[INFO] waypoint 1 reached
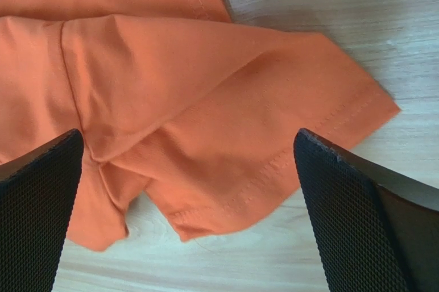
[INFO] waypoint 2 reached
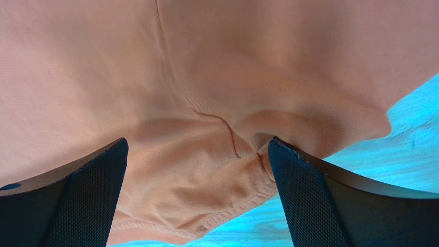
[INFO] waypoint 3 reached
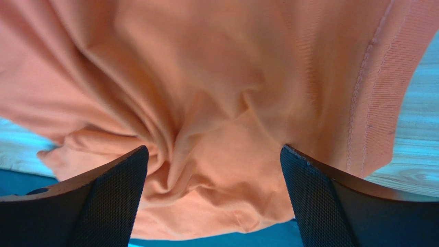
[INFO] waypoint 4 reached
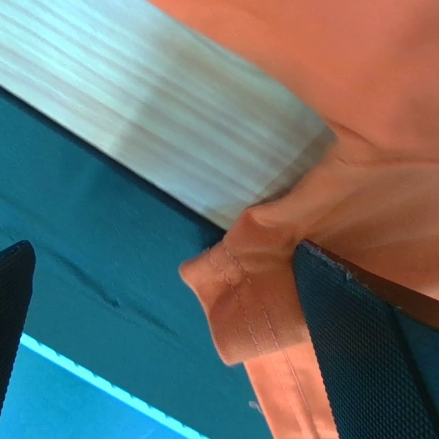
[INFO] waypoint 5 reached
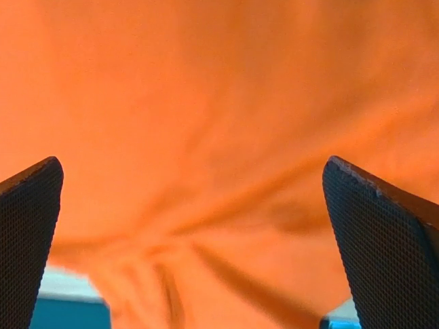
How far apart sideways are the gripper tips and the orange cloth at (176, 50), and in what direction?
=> left: 0.9 centimetres
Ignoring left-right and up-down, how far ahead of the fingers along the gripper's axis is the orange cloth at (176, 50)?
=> 7.1 centimetres
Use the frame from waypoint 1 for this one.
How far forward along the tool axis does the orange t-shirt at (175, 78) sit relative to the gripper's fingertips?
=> 4.4 centimetres
